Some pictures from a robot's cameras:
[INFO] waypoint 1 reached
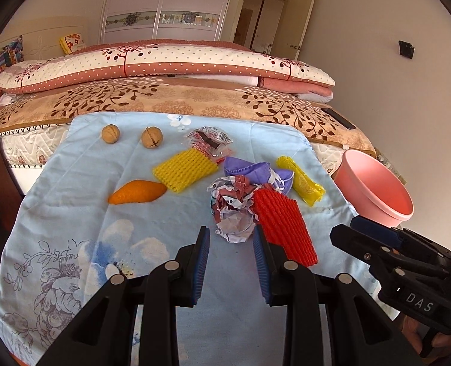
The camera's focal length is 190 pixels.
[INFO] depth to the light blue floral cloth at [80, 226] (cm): 15.5
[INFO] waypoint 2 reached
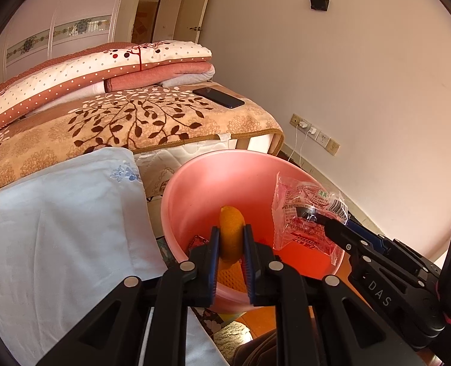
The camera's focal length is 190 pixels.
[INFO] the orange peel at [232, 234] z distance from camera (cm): 11.1
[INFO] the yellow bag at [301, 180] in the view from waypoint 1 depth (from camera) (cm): 25.4
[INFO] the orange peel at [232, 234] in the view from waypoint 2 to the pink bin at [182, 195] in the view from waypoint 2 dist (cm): 13.9
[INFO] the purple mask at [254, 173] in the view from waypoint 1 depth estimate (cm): 22.0
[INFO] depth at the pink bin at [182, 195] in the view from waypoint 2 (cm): 23.5
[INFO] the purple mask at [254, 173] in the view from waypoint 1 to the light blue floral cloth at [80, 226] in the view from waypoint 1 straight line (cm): 21.5
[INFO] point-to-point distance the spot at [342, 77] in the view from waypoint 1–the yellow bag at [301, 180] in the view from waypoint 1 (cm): 193.2
